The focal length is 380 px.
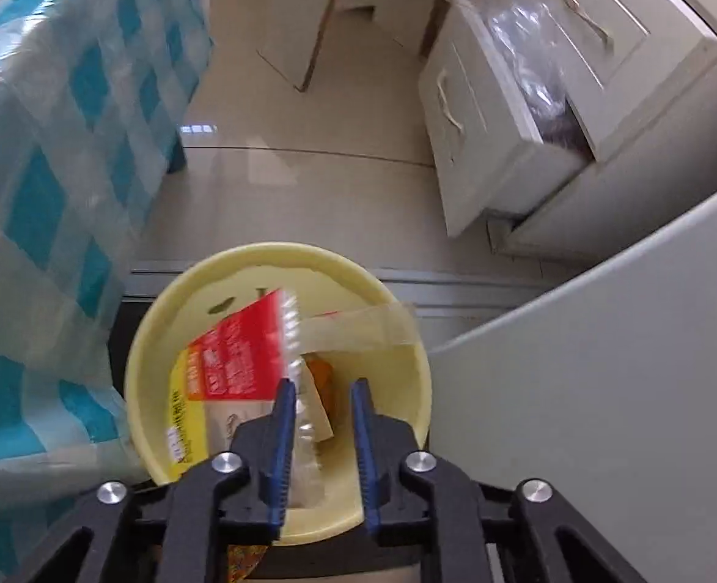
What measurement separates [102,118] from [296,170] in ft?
1.287

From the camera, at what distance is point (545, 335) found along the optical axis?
0.241m

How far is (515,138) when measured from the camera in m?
0.346

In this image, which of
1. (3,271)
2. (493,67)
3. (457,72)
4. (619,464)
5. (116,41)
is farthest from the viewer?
(457,72)

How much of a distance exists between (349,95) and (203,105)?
28.9cm

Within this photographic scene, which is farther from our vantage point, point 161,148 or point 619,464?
point 161,148

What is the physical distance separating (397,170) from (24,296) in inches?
23.68

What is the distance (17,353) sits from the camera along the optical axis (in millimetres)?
139

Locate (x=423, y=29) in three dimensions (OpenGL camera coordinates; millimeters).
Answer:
(166, 606, -708)

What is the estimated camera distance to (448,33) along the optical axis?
1.546ft

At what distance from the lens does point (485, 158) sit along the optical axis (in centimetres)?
40.9

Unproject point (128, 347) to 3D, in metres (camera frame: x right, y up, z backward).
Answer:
(-0.313, -0.076, -0.440)

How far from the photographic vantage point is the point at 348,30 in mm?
771

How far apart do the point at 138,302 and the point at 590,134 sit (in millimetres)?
620

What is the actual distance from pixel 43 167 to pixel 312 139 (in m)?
0.524

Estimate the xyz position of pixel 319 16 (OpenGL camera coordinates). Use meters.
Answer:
(-0.054, 0.465, -0.510)

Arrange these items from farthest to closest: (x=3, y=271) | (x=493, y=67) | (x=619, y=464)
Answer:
(x=493, y=67) > (x=619, y=464) > (x=3, y=271)

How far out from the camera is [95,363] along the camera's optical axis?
0.883ft

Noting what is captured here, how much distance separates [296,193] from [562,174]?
0.397 m

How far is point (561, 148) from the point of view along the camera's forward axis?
0.355 meters

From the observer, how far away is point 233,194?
1.833 ft

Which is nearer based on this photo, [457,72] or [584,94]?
[584,94]
